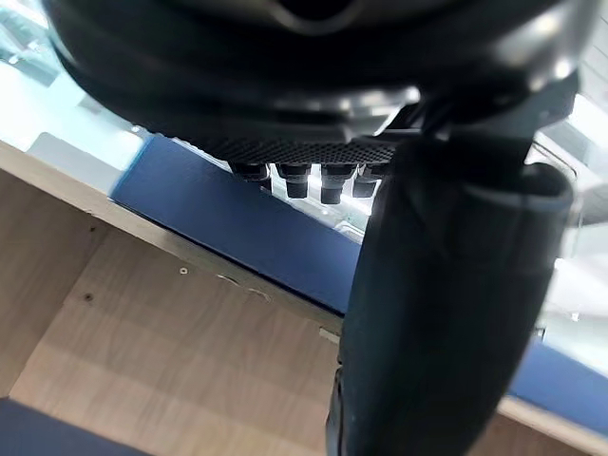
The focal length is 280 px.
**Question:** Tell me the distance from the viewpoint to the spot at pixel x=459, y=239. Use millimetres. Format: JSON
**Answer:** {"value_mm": 47}

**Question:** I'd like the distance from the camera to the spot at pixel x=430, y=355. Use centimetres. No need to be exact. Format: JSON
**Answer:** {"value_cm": 5}

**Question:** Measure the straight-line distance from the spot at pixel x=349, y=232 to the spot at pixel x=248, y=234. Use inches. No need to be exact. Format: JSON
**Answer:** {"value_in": 3}

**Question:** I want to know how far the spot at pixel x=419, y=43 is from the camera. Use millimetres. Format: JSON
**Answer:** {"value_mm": 40}

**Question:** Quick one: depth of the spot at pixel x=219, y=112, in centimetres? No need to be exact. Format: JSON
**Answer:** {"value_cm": 5}

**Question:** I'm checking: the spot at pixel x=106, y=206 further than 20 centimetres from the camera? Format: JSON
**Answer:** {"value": false}

